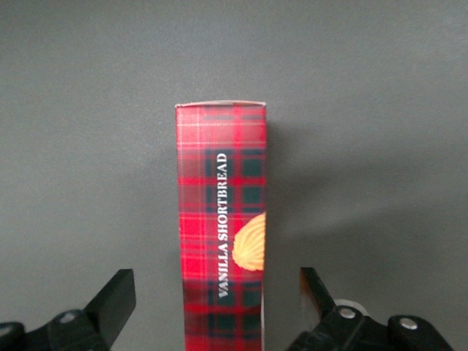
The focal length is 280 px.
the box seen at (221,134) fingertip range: 83mm
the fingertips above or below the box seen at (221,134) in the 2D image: below
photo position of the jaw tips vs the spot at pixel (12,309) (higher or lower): higher
